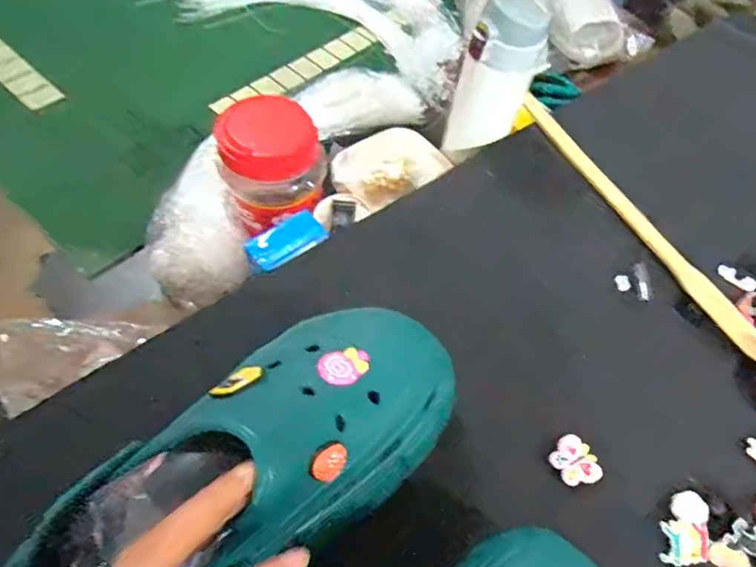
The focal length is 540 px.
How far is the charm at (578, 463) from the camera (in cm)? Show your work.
Endpoints: (559, 437), (595, 483)
Physical span ≈ 4.1 cm
Span in pixels = √((595 − 559)² + (483 − 437)²) = 58 px
Distance from the camera = focal length × physical span ÷ span in pixels = 540 × 4.1 ÷ 58 = 38.2 cm
